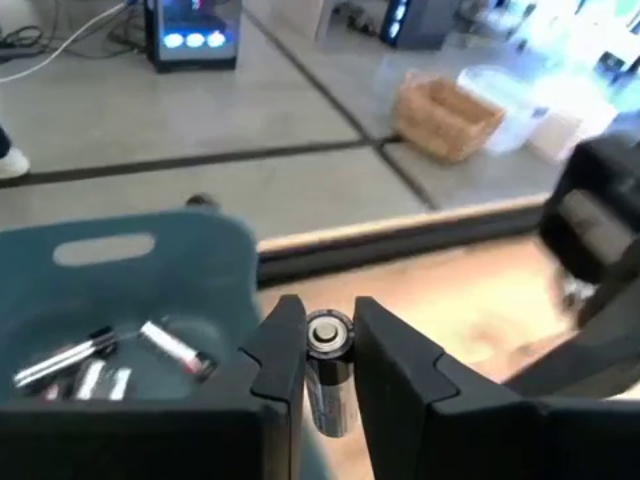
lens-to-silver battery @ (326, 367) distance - 0.10 meters
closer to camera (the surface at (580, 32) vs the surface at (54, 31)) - the surface at (54, 31)
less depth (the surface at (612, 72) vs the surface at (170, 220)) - the surface at (170, 220)
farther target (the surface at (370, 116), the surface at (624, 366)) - the surface at (370, 116)
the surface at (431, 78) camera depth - 2.34 meters
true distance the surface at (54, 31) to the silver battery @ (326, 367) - 2.97 meters
